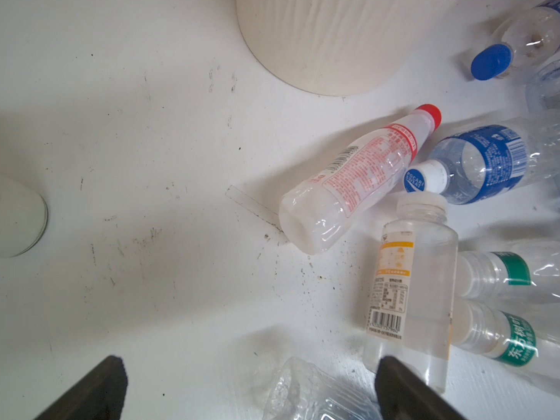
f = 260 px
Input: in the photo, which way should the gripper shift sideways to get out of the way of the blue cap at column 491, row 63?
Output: left
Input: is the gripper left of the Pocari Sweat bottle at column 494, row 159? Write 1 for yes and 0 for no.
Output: 1
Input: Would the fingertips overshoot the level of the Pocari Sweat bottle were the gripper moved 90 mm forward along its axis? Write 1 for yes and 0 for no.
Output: 0
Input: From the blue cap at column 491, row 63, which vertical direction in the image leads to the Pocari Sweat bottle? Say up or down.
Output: down
